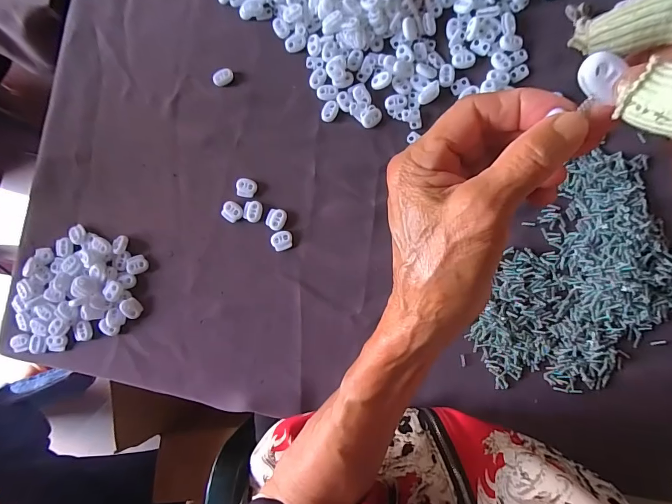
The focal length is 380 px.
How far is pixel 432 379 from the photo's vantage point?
0.374 metres

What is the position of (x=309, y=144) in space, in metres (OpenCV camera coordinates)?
(-0.028, -0.113, 0.410)

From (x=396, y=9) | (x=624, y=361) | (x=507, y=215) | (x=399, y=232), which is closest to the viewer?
(x=507, y=215)

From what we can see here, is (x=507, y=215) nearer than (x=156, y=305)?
Yes

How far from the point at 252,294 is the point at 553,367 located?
0.302m

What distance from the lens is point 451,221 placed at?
163mm

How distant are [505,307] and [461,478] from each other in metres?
0.159

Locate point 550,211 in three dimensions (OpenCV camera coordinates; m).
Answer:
(0.209, -0.039, 0.381)

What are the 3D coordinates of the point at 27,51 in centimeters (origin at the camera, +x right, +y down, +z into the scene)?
(-42.8, -27.7, 53.4)

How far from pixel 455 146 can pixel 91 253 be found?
1.284ft

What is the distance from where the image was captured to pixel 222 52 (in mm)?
428

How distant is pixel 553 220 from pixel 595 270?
0.195 ft

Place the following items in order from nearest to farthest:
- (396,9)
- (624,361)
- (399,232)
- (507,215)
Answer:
(507,215), (399,232), (624,361), (396,9)

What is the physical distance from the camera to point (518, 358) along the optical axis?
1.198 ft

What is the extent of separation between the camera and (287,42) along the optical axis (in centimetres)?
41.7

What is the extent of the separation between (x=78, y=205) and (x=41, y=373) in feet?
2.239

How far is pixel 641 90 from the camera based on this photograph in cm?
14.7

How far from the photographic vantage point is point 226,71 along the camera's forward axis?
42.1cm

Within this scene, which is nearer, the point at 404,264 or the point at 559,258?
the point at 404,264

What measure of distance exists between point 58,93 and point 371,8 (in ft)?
1.176

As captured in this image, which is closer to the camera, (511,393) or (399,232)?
(399,232)

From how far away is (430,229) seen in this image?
0.170m

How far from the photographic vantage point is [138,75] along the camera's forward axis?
43.3 centimetres
